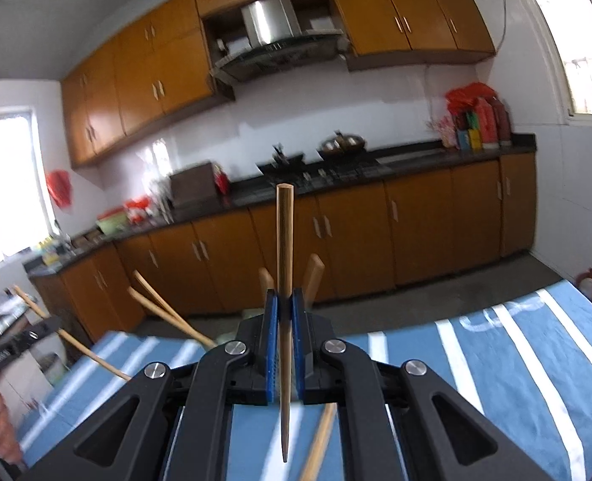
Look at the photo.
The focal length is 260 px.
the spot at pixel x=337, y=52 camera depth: 1.46 meters.
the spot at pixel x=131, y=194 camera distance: 2.14 meters.
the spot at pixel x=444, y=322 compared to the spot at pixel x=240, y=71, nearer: The spot at pixel x=444, y=322.
